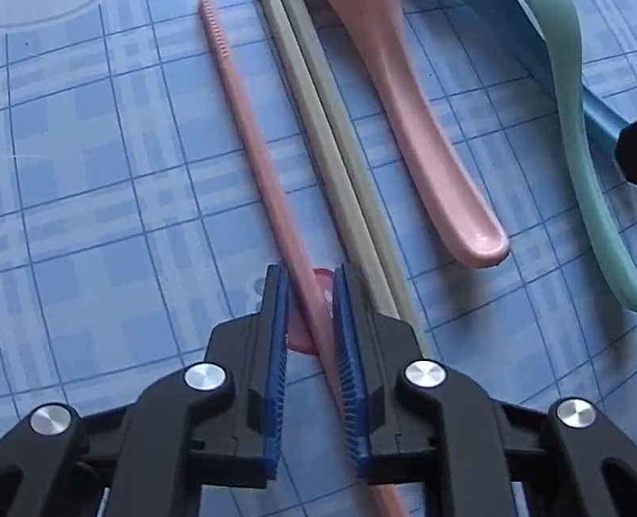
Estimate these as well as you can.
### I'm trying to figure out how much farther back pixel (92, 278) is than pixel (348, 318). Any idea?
2.1 centimeters

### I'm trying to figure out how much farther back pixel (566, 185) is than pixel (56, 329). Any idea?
3.6 centimeters

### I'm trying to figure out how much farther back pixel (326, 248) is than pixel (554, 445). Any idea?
6.8 centimeters

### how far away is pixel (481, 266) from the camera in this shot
13.1 centimeters

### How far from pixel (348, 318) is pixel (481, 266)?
4.9 centimeters

